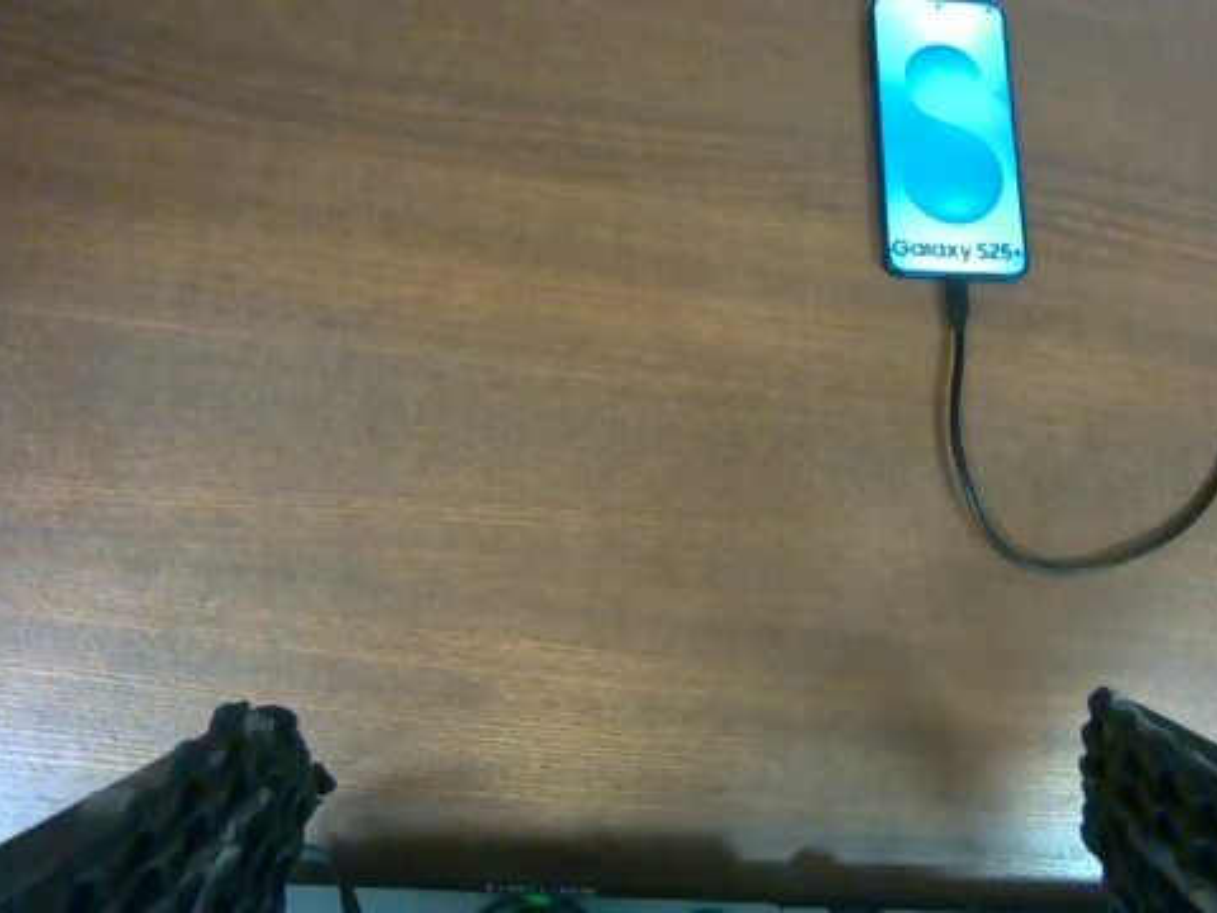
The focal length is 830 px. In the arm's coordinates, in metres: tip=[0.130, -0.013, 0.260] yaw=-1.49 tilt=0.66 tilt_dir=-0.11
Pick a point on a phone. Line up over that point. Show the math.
Phone: at (941, 72)
Going straight down, the gripper lands at: (608, 652)
Offset right in the image ≈ 0.166 m
Offset up in the image ≈ 0.300 m
Image right, in the arm's axes = (cos(yaw), sin(yaw)) = (cos(-1.49), sin(-1.49)) = (0.081, -0.997)
Image up, in the arm's axes = (-sin(yaw), cos(yaw)) = (0.997, 0.081)
Move = offset right × image right + offset up × image up = 0.166 × (0.081, -0.997) + 0.300 × (0.997, 0.081) = (0.313, -0.141) m
Target = tip + move = (0.130, -0.013) + (0.313, -0.141) = (0.443, -0.154) m
Distance to move = √(0.313² + (-0.141)²) = 0.343 m
Lined up before the move (within 0.02 m)? 0.343 ≥ 0.02, so no
